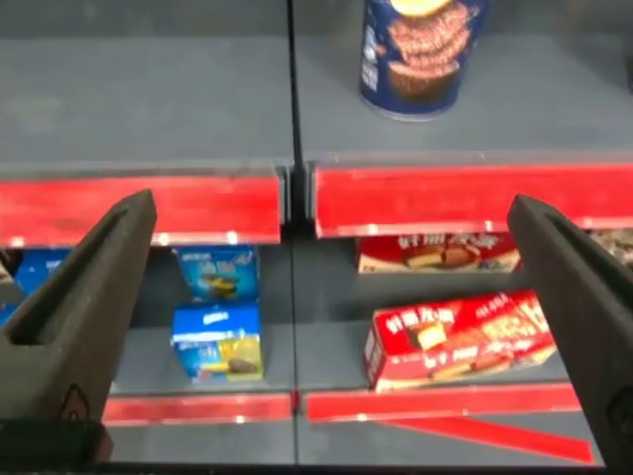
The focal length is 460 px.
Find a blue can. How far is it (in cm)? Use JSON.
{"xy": [427, 3], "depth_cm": 24.2}
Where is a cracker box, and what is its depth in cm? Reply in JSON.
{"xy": [437, 341], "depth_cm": 52.3}
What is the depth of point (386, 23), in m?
0.26
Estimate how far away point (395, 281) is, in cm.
68.4
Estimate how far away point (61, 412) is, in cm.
7.3
